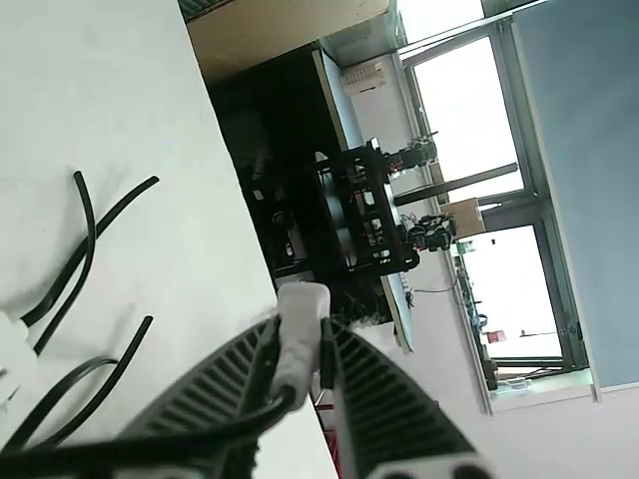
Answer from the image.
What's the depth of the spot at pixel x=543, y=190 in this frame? 2.01m
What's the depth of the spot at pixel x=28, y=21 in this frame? 0.24m
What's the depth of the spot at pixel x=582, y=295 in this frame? 1.96m
